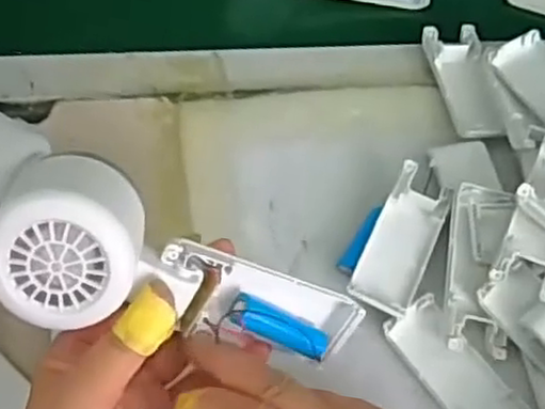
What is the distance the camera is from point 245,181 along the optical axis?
0.514 meters

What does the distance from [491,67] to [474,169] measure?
0.083m

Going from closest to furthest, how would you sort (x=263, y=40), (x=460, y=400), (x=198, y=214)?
(x=460, y=400) < (x=198, y=214) < (x=263, y=40)

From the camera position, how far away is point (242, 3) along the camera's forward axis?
616 mm

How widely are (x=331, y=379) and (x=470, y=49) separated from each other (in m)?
0.272

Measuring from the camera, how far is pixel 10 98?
0.524 m

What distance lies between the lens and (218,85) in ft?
1.765

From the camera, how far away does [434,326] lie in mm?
465

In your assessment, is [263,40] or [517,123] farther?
[263,40]

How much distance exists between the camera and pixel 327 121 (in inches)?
21.15

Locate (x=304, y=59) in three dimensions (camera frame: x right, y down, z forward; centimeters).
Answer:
(2.3, -10.8, 57.2)

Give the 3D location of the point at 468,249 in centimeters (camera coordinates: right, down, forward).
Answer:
(12.0, 2.8, 47.3)

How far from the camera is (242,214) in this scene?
503 mm

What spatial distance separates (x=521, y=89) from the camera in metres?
0.533

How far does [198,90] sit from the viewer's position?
1.742 feet

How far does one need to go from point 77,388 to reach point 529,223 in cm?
29.6

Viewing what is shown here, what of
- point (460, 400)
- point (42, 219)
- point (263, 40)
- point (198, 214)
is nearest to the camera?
point (42, 219)

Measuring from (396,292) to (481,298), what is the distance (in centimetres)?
5.0

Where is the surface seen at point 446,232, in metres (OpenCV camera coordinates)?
(0.109, 0.018, 0.486)

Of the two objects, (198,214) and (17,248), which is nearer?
(17,248)

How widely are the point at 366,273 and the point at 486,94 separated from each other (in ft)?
0.534

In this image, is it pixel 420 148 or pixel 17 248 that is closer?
pixel 17 248

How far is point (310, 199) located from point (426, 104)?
0.369 feet
